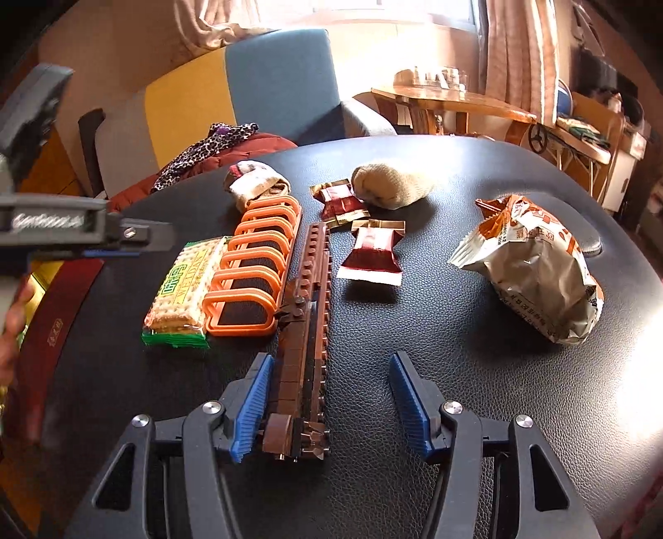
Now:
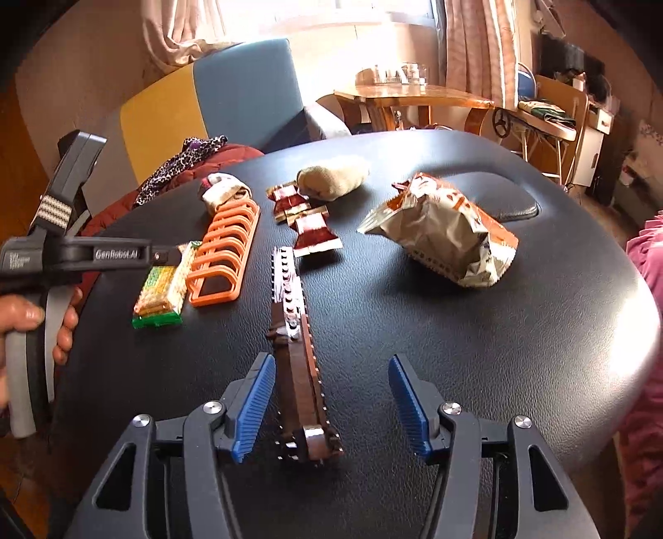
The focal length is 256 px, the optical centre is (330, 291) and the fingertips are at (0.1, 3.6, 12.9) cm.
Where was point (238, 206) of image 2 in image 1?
[275, 204]
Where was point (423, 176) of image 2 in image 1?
[525, 200]
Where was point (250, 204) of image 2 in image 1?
[291, 202]
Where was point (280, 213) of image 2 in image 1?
[330, 219]
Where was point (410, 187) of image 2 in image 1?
[511, 212]
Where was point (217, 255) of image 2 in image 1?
[248, 271]
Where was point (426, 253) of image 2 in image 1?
[524, 301]
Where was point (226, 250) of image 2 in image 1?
[261, 264]
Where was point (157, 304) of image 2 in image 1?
[175, 318]
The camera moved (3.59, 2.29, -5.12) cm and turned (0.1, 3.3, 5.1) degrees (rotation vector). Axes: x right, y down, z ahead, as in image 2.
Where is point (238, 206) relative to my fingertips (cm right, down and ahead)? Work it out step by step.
Match in image 1: (275, 204)
Lens distortion: too large to triangulate
Estimated depth ≈ 26.1 cm
Right of the camera ≈ -10.3 cm
Down from the camera ≈ -9.4 cm
Offset = (right, down, depth) − fingertips = (-10.3, -9.4, 26.1) − (0.1, 3.6, 12.9) = (-10.4, -13.0, 13.2) cm
Between the fingers? no
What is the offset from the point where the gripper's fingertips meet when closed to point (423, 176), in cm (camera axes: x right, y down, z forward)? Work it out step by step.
Match in image 1: (525, 200)
Lens distortion: too large to triangulate
Estimated depth ≈ 17.4 cm
Right of the camera ≈ 7.2 cm
Down from the camera ≈ -8.9 cm
Offset = (right, down, depth) − fingertips = (7.2, -8.9, 17.4) − (0.1, 3.6, 12.9) = (7.1, -12.5, 4.5) cm
Between the fingers? no
